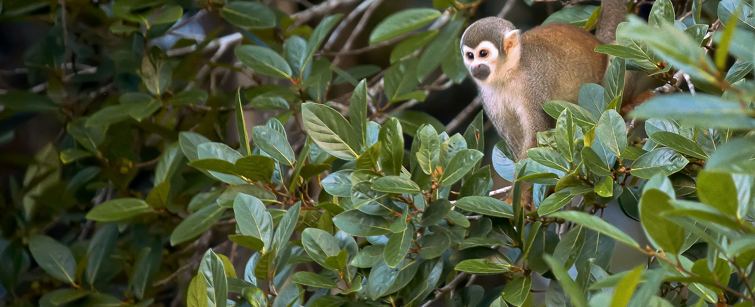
| the squirrel monkey camera depth | 24.0 inches |
| the squirrel monkey grasp width | 4.1 inches |
